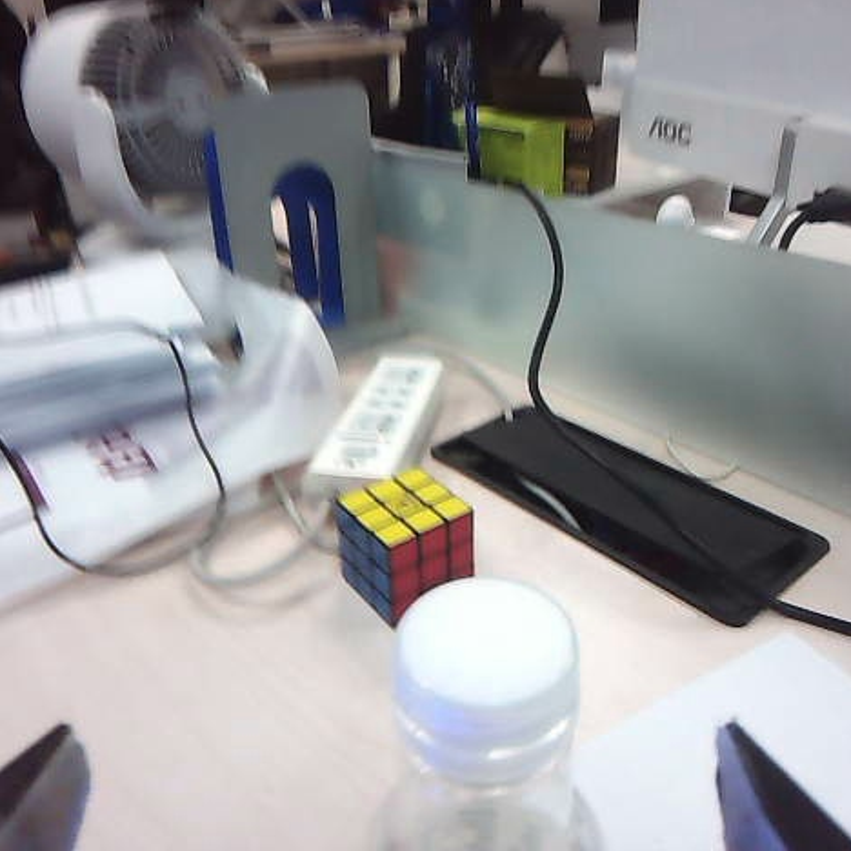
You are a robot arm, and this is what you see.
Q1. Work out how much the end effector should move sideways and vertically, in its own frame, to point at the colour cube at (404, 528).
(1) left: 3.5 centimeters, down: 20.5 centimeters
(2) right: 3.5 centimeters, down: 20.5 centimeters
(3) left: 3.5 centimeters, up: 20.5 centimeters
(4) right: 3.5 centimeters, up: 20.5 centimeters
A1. (1)

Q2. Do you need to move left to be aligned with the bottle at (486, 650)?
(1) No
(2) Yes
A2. (1)

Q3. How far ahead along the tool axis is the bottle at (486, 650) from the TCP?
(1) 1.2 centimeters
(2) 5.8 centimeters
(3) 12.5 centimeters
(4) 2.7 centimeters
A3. (2)

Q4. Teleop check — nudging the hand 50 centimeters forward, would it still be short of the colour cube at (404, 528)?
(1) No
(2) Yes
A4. (1)

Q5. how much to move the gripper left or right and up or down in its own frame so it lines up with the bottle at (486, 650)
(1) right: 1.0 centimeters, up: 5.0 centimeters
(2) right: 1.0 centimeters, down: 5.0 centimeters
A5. (2)

